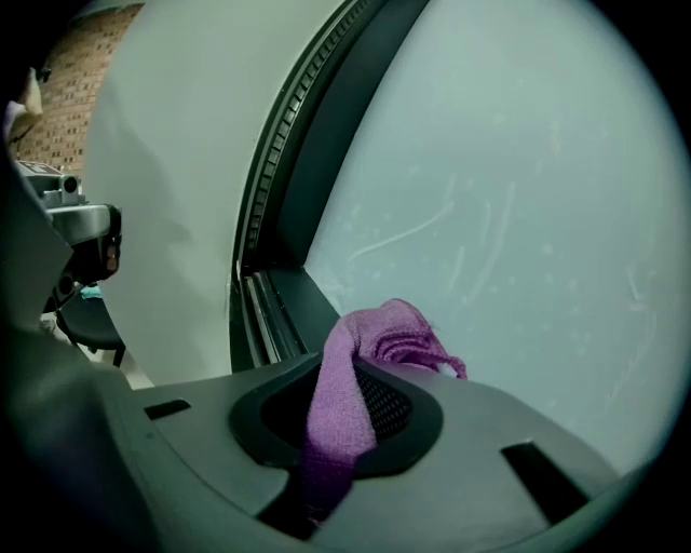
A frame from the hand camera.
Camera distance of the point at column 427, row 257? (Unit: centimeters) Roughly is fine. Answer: 10 cm.
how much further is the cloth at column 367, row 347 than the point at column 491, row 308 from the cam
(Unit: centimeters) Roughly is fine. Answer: 3 cm.
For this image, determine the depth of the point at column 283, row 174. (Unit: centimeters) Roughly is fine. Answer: 15 cm.
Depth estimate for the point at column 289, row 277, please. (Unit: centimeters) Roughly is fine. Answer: 19 cm.
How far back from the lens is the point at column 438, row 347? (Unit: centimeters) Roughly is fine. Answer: 10 cm.
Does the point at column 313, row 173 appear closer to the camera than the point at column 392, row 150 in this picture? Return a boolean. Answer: False
